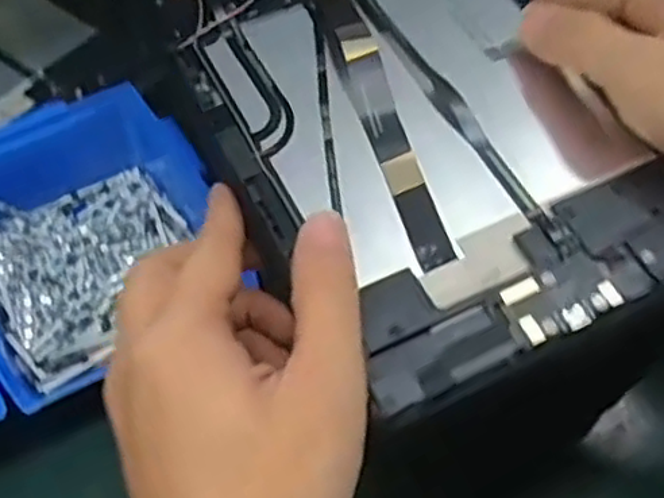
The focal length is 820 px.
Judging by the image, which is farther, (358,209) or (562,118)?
(562,118)

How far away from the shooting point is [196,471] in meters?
0.232

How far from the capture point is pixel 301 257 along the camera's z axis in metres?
0.265

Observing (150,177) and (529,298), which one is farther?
(150,177)

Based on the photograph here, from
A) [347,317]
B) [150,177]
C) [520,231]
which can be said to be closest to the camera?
[347,317]

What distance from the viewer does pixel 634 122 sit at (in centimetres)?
29.5

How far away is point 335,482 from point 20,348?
0.227m

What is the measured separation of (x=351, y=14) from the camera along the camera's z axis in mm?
345

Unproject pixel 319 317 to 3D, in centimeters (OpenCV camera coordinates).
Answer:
(-0.4, 2.1, 25.3)

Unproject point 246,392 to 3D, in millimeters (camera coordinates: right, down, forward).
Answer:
(-25, 41, 238)

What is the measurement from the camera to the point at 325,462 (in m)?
0.235

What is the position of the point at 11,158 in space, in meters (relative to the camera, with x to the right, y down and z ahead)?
(-0.172, -0.049, 0.448)

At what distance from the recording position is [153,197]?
0.457 metres

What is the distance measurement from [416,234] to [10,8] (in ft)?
1.256

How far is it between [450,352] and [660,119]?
11.5cm

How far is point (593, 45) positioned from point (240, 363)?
0.174 metres

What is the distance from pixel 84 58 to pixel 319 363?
13.69 inches

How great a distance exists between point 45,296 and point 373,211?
0.680ft

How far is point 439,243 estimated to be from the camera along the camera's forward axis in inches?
11.28

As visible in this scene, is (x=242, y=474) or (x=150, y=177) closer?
(x=242, y=474)

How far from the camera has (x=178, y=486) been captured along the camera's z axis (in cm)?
23.3

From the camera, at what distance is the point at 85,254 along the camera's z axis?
437 mm

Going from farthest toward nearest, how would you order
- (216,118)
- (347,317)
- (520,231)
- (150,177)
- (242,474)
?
1. (150,177)
2. (216,118)
3. (520,231)
4. (347,317)
5. (242,474)
